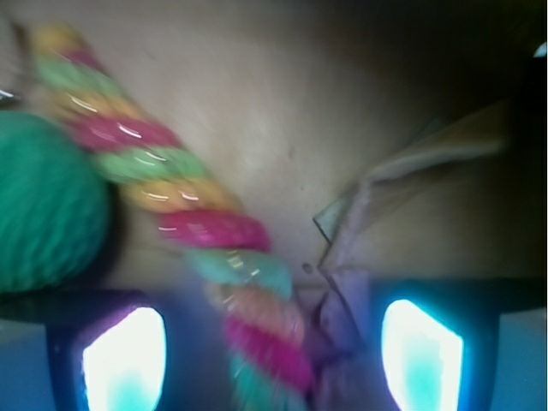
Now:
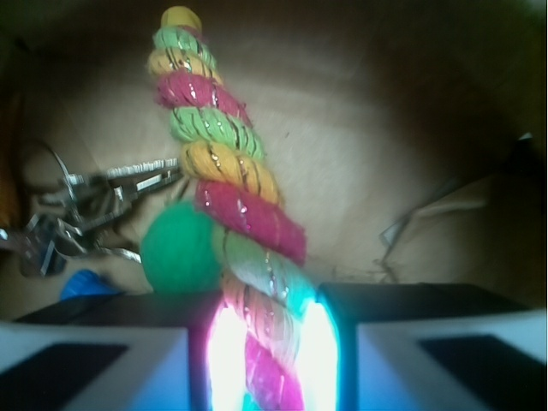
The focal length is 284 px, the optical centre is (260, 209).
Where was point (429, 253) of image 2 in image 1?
[344, 202]
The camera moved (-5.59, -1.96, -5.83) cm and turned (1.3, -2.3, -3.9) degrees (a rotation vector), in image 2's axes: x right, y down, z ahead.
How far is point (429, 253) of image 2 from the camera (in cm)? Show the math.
In image 1: (344, 202)
Lens distortion: small
With the camera's turn undone = (344, 202) rotated by (-1.3, 2.3, 3.9) degrees = (357, 215)
Disparity in x = 357 - 429 = -72 px
Pixels from centre = 357 - 260 = 97 px
Depth = (focal length * move right - pixels from centre * move ahead) / disparity = (284 * (-5.59) - 97 * (-5.83)) / (-72) = (-1587.56 - (-565.51)) / (-72) = -1022.05 / (-72) = 14.2 cm
